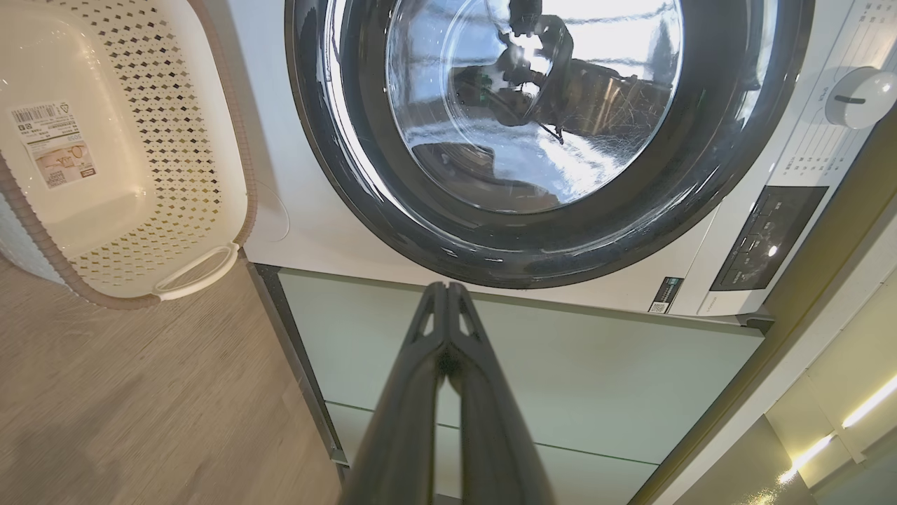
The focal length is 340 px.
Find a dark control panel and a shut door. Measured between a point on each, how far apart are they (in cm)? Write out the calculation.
Dark control panel: pixel (767, 239), depth ≈ 39.6 cm
Shut door: pixel (722, 139), depth ≈ 31.2 cm
Offset in the image plane ≈ 15.5 cm
Depth offset = 39.6 − 31.2 = 8.4 cm
Total distance = √(offset in the image plane² + depth offset²) = √(15.5² + 8.4²) = 17.6 cm
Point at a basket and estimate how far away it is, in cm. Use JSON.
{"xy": [203, 139], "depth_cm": 40.4}
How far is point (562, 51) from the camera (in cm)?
35.0
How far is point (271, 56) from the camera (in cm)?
38.9
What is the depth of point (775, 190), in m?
0.362
